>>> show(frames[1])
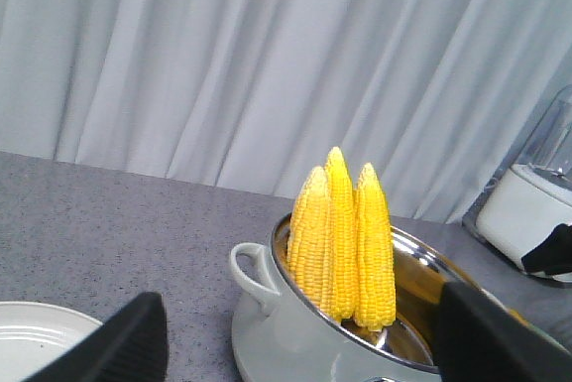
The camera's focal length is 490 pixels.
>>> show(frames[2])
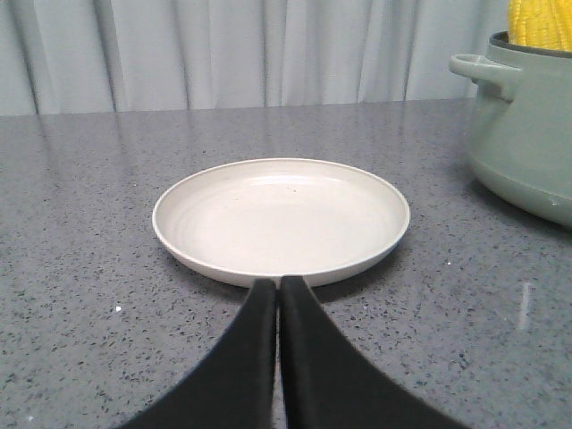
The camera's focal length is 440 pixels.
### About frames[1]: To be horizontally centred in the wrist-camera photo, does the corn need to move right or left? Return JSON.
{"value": "left"}

